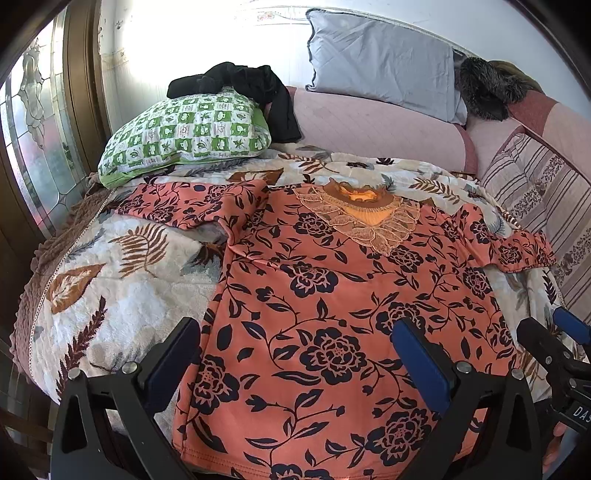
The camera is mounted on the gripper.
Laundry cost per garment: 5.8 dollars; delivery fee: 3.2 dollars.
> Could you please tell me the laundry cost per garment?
The laundry cost per garment is 5.8 dollars.
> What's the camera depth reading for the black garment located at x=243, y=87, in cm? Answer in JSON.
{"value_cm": 54.1}
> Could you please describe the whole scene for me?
A patterned garment is laid out on a quilted, leaf-print cover, with several pillows and cushions behind it. Dark clothing and a furry dark item rest among the cushions, and a decorative glass panel is at the left. Black gripper parts with some blue pieces reach in from the lower edges of the view.
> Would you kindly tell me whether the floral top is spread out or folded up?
Spread out flat
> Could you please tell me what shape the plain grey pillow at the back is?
The plain grey pillow is roughly rectangular.
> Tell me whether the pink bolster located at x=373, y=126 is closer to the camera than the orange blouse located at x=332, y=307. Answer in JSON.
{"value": false}
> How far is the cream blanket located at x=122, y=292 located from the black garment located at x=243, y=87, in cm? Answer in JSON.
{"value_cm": 63.6}
